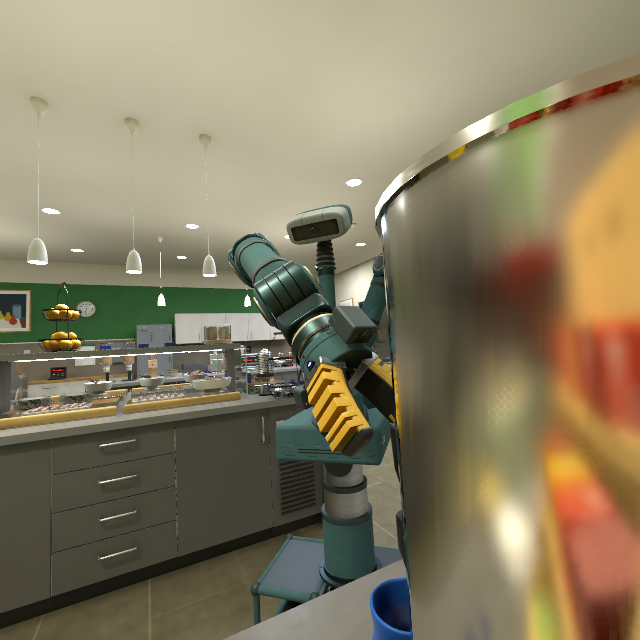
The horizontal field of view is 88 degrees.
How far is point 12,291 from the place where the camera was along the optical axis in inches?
225.97

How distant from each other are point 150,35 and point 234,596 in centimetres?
304.2

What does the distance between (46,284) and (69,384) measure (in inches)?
75.81

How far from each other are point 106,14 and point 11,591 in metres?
2.87

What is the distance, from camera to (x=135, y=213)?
13.836ft

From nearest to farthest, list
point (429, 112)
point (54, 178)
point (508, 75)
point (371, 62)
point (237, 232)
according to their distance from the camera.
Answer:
1. point (371, 62)
2. point (508, 75)
3. point (429, 112)
4. point (54, 178)
5. point (237, 232)

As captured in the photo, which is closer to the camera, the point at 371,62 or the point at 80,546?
the point at 80,546

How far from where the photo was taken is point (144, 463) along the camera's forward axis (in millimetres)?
1784

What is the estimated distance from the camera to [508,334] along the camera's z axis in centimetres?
10.6

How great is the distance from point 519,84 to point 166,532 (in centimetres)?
372.1

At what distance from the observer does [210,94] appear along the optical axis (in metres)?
2.35

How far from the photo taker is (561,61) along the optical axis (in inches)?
88.13

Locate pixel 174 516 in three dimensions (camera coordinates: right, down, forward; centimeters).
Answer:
(-79.9, 107.9, 182.4)

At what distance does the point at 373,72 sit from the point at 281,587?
2.81m

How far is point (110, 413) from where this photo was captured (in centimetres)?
186.9

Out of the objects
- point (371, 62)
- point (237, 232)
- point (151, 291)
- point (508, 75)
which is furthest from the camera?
point (151, 291)

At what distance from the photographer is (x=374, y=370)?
0.33 metres

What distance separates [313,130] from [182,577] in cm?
323.3

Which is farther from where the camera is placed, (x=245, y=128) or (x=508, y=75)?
(x=245, y=128)

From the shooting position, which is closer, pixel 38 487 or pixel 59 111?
pixel 38 487

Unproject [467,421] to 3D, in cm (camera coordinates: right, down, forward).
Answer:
(5.2, 3.6, 11.7)

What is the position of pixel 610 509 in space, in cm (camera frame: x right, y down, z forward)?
(7.8, 5.1, 8.9)

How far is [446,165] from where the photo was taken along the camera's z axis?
124mm
